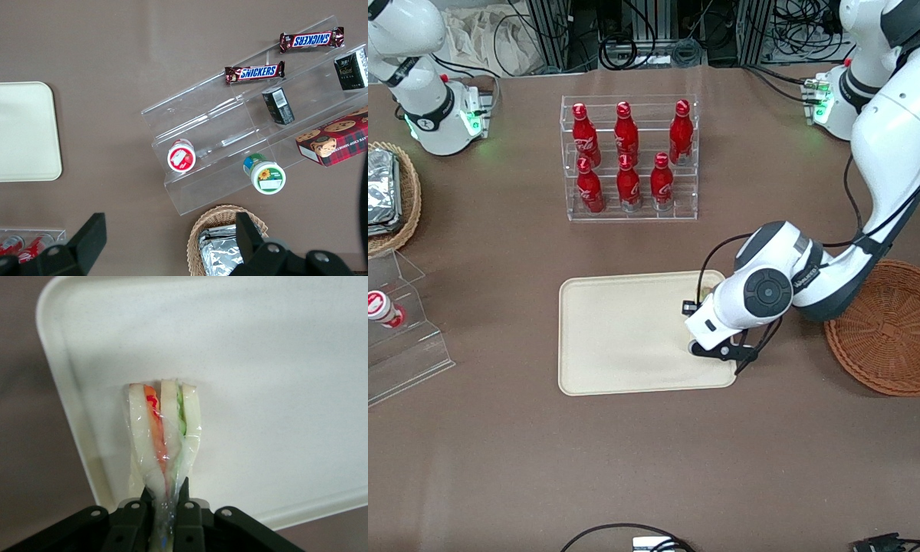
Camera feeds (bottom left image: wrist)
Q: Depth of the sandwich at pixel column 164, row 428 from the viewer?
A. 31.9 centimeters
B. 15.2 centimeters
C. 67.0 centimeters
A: B. 15.2 centimeters
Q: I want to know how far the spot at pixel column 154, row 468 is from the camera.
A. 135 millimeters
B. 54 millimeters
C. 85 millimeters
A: A. 135 millimeters
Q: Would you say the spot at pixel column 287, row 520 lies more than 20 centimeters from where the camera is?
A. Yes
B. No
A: A. Yes
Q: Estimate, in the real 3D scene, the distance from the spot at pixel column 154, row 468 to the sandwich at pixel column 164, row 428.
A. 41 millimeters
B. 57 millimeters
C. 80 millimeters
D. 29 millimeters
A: D. 29 millimeters
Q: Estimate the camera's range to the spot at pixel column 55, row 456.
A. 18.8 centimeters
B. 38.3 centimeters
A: A. 18.8 centimeters
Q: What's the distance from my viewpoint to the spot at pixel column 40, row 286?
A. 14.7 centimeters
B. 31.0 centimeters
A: A. 14.7 centimeters
